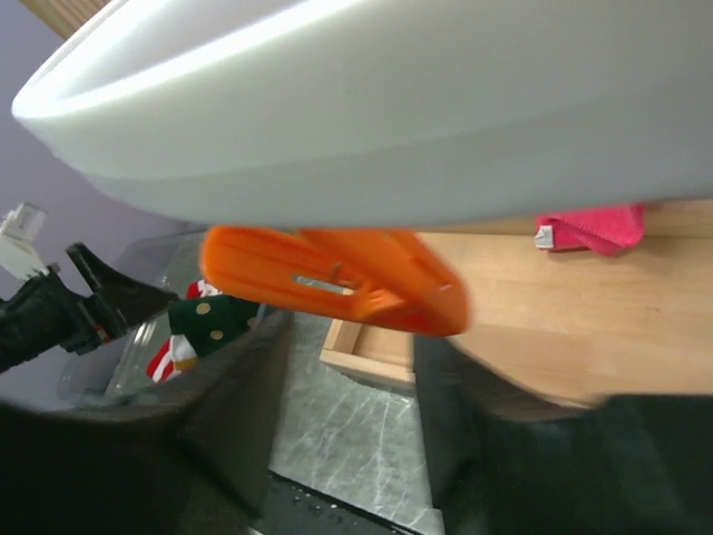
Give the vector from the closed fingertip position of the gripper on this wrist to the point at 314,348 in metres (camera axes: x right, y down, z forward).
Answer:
(-0.067, 0.100, 0.479)

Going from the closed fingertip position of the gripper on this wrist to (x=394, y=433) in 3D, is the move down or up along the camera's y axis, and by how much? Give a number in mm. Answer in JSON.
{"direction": "down", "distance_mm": 178}

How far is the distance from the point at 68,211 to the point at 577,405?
87.4 cm

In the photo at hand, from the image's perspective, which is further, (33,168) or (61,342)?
(33,168)

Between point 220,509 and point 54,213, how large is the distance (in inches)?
34.99

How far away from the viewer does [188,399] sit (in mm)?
75

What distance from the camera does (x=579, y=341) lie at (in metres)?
0.46

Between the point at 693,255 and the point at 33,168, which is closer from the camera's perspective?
the point at 693,255

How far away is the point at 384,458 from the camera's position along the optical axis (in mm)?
502

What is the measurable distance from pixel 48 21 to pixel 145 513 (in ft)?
3.25

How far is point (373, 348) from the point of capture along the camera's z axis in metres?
0.57

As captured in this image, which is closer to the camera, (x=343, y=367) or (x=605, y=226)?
(x=605, y=226)

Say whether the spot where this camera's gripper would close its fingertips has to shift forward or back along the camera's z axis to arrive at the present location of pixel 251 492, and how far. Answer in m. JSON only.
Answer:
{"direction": "back", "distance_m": 0.048}

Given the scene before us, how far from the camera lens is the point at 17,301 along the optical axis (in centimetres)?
40.4

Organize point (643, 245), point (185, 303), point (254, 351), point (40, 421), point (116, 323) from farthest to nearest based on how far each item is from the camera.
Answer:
point (185, 303), point (643, 245), point (116, 323), point (254, 351), point (40, 421)

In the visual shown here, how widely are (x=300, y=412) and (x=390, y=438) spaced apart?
13.9 centimetres

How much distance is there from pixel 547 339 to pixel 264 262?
432mm

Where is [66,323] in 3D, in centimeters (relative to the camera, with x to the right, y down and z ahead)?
(-29.2, 5.7, 42.2)

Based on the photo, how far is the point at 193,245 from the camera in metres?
0.91

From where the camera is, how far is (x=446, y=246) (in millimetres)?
596

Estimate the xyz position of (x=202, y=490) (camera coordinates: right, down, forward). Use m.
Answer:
(-0.027, 0.037, 0.072)

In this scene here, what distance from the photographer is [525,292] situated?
0.51 meters

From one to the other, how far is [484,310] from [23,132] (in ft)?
2.65

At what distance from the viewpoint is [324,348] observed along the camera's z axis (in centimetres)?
55.2

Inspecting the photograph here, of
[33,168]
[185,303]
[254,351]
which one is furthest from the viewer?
[33,168]

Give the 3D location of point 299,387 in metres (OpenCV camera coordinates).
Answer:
(-0.091, 0.169, 0.607)

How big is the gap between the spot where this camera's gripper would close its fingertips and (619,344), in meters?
0.40
